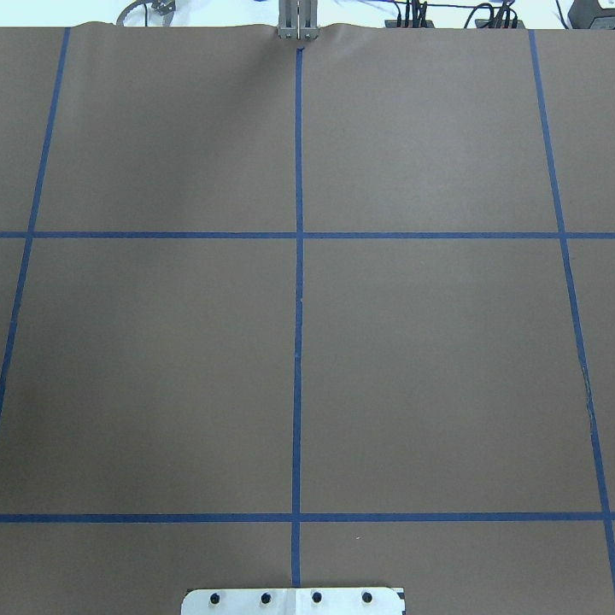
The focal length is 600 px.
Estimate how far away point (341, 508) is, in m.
0.763
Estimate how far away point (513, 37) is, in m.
1.042
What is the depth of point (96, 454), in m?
0.785
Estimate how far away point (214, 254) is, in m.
0.891
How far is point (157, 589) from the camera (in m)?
0.726
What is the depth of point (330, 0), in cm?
119.9
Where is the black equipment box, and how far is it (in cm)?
(583, 14), 114.2 cm
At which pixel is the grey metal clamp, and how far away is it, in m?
(165, 8), 1.175 m
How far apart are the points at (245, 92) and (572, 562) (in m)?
0.840
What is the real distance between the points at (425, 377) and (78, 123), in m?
0.678
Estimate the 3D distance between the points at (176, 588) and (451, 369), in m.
0.451
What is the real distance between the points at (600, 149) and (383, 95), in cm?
35.9
